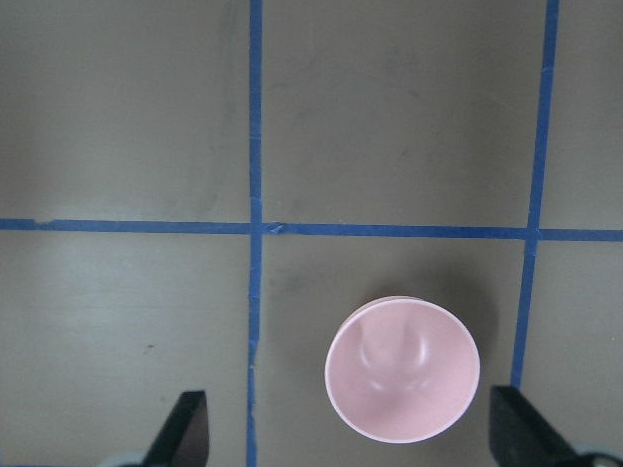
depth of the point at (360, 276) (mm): 397
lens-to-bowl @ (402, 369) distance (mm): 404
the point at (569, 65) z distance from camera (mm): 365
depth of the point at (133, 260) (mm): 394
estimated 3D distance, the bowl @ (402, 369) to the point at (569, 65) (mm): 283
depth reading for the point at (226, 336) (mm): 406
